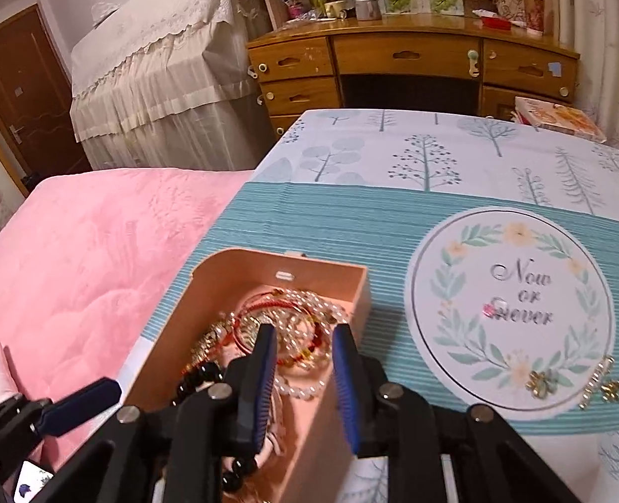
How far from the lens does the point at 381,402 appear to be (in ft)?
0.243

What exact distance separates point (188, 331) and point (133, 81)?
1479mm

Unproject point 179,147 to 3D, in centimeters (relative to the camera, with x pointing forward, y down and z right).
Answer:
(134.3, -51.1, -63.7)

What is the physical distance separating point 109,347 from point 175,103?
1.124 m

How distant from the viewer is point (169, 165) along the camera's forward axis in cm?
141.7

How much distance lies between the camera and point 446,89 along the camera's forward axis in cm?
82.9

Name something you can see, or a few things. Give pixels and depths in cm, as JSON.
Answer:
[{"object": "small pink stone", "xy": [488, 309], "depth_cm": 20.2}, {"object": "pink open box", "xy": [223, 289], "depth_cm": 25.0}]

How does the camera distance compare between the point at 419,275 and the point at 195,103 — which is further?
the point at 195,103

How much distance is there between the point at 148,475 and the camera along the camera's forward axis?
2.00 inches

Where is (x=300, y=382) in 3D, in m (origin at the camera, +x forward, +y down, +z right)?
(0.198, 0.091, -0.006)

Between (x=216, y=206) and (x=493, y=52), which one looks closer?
(x=216, y=206)

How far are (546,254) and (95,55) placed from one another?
2187 mm

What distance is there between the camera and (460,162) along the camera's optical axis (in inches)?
12.71

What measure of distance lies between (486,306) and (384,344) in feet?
0.281

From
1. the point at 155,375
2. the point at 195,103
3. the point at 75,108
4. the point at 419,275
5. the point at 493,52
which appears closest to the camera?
the point at 155,375

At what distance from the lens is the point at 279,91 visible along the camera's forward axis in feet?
3.493

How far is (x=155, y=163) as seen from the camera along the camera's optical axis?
56.61 inches

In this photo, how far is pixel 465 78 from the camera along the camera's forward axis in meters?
0.757
